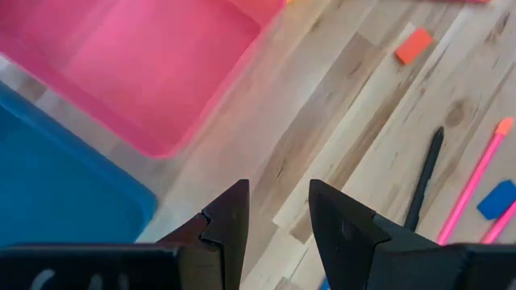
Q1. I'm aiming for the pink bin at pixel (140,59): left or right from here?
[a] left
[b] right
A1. a

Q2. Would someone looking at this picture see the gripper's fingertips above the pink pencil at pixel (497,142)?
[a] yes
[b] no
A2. b

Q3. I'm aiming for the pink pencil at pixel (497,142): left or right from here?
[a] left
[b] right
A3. b

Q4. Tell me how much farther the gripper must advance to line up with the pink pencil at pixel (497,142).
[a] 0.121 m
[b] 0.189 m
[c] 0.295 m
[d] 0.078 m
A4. b

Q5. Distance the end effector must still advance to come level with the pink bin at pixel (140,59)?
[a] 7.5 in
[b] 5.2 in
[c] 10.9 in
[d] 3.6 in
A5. a

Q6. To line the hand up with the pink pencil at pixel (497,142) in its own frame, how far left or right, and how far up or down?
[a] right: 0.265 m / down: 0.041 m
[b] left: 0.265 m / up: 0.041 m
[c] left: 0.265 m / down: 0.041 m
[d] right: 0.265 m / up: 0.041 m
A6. a

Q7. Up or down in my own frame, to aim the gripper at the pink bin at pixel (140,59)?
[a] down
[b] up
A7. b

